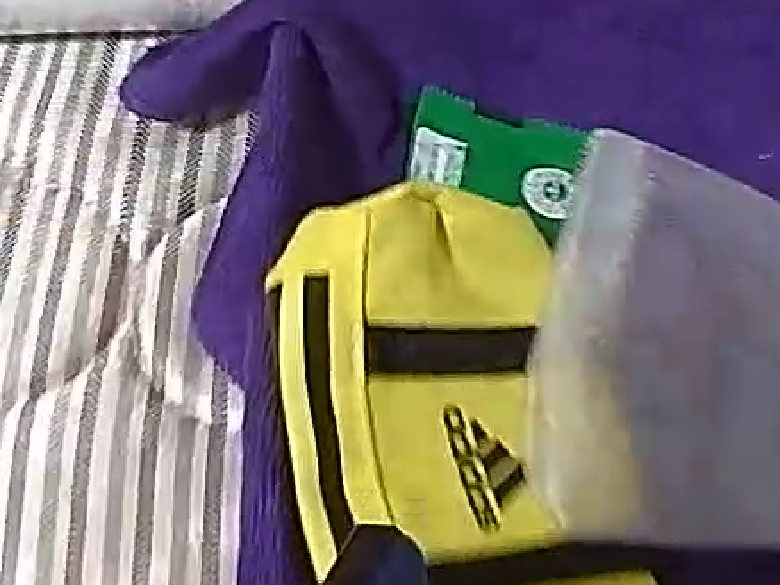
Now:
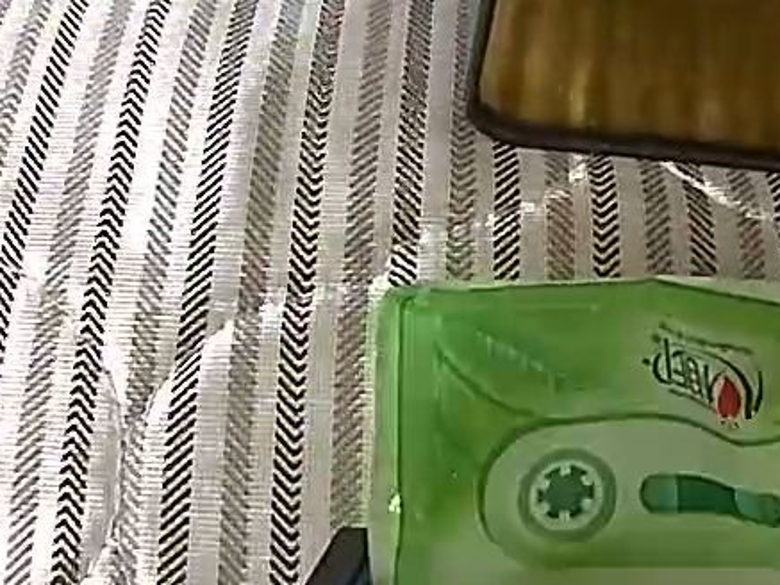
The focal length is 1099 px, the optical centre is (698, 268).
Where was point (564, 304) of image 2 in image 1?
out of view
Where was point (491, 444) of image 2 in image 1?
out of view
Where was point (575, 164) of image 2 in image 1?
out of view
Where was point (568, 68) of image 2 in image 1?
out of view
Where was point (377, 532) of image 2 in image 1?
out of view
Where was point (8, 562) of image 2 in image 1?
out of view
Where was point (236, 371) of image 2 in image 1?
out of view
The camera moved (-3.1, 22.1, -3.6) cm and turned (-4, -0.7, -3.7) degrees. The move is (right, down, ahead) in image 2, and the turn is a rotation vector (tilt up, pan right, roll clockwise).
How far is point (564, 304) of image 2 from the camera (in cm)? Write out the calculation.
Match in image 1: out of view, so can't triangulate
Depth ≈ 11.4 cm
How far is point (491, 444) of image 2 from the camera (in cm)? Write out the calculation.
Match in image 1: out of view, so can't triangulate
Depth ≈ 10.7 cm
